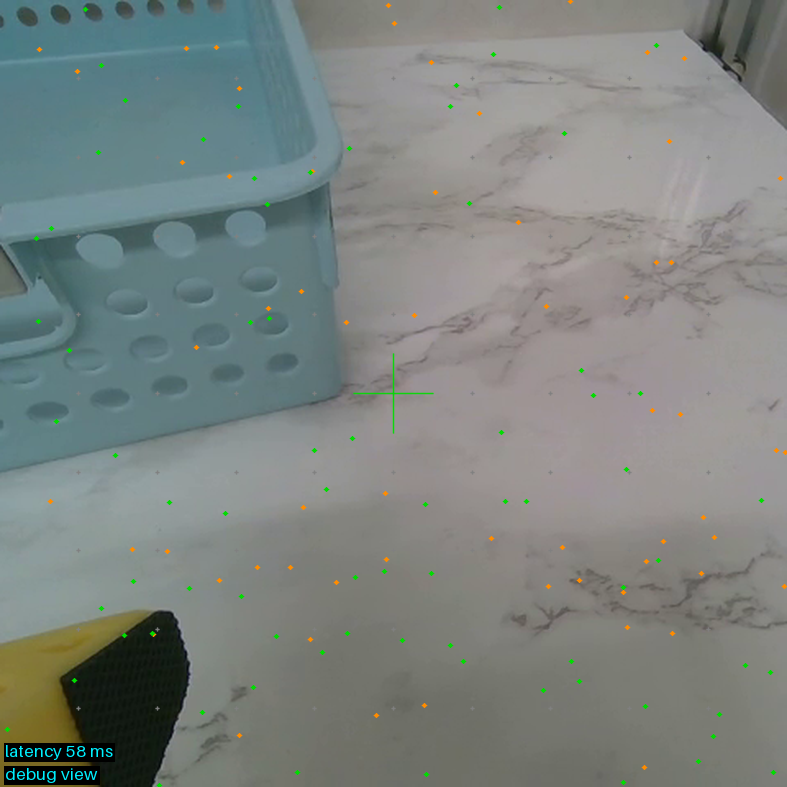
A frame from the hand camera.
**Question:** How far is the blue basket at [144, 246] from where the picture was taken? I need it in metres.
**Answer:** 0.130 metres

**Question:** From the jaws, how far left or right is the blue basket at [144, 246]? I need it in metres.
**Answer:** 0.070 metres to the left

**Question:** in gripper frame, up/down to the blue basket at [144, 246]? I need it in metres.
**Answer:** 0.044 metres up

